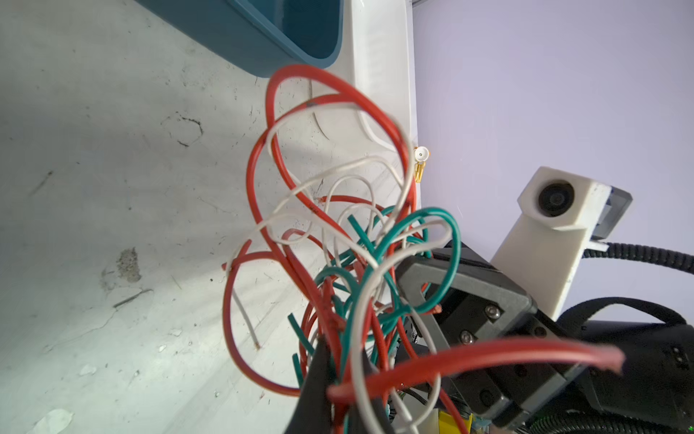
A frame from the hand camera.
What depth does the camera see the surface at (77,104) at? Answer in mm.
121

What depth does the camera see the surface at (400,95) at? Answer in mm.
359

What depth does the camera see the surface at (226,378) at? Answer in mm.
181

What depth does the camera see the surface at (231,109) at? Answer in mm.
190

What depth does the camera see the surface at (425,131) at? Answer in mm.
679

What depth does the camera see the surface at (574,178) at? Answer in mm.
141

